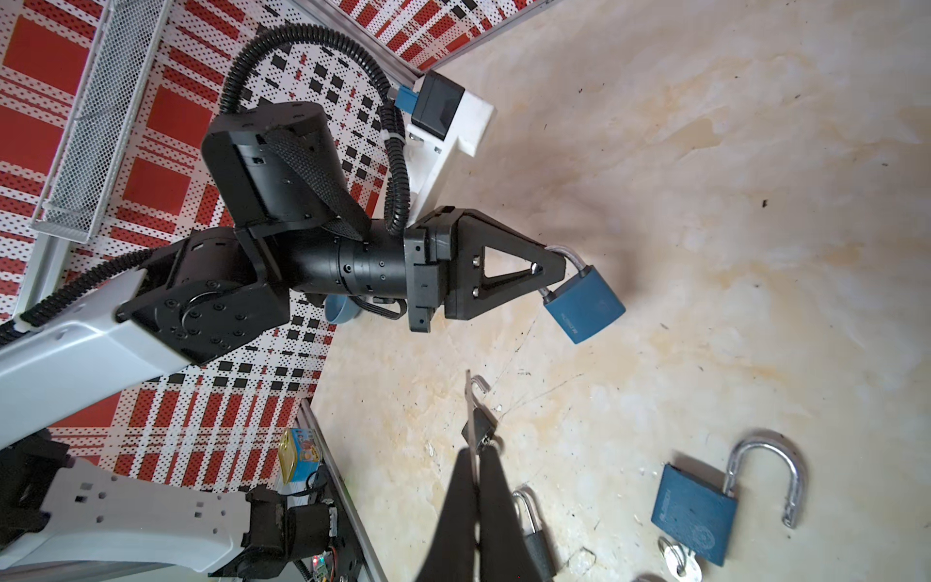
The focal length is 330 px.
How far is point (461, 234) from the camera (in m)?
0.212
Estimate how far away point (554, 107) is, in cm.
37.4
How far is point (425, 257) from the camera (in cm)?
19.4
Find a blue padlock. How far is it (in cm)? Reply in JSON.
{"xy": [583, 306], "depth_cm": 23.6}
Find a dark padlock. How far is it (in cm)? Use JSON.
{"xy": [538, 534], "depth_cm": 25.8}
